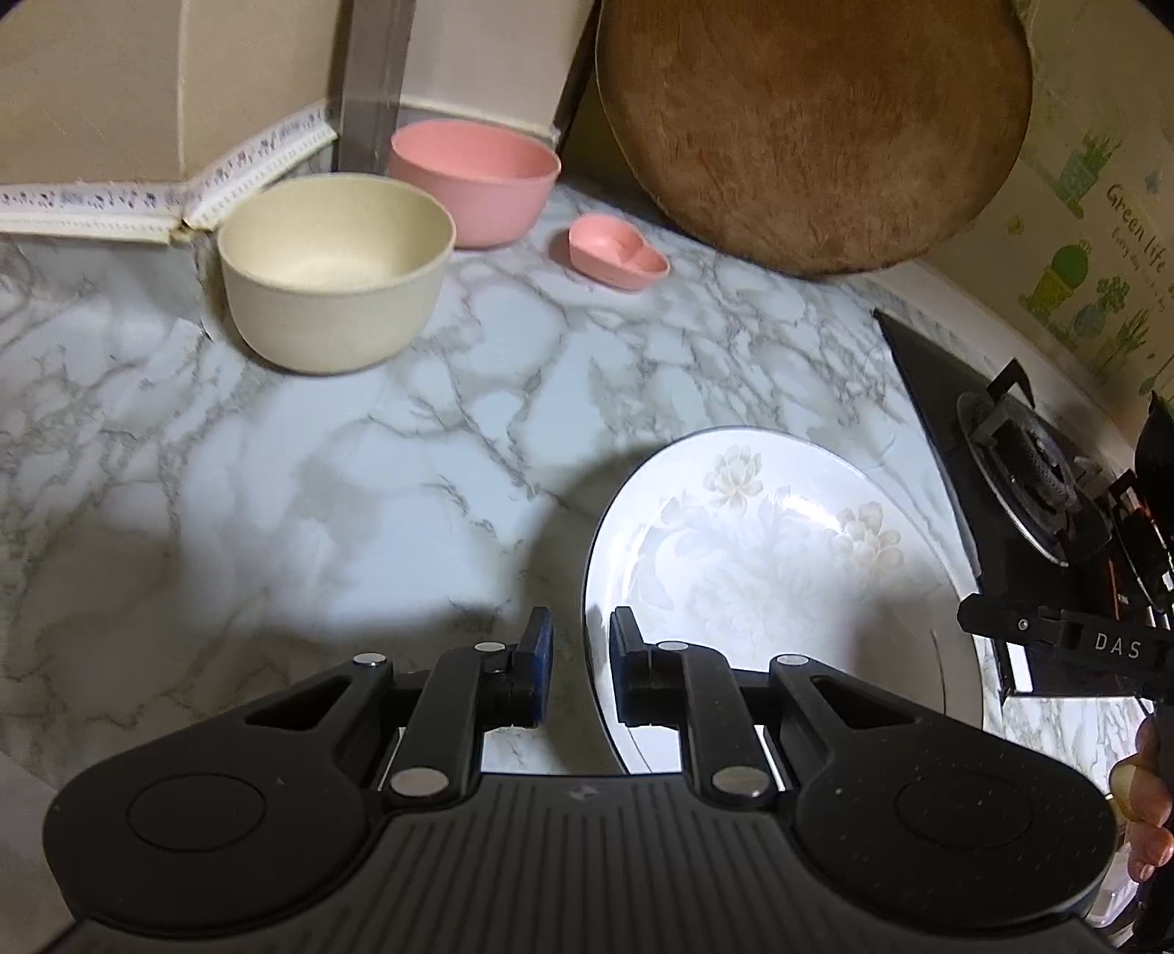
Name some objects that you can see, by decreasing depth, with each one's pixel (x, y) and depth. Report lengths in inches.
small pink dish: [606, 249], 14.2 in
round wooden cutting board: [798, 137], 13.3 in
pink bowl: [494, 183], 10.7 in
cream bowl: [326, 273], 10.3 in

